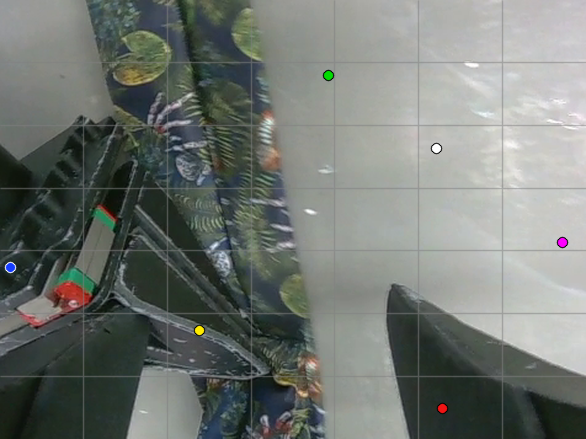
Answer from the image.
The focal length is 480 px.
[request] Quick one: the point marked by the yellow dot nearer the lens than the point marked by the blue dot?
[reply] No
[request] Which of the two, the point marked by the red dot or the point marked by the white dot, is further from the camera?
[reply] The point marked by the white dot
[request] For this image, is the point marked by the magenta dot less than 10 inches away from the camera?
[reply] Yes
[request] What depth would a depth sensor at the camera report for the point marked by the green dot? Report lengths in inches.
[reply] 6.7 inches
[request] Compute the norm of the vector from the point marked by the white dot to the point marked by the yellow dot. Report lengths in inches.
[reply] 4.0 inches
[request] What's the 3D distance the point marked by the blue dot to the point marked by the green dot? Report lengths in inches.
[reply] 4.7 inches
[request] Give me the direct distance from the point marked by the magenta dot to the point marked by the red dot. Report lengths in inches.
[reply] 3.8 inches
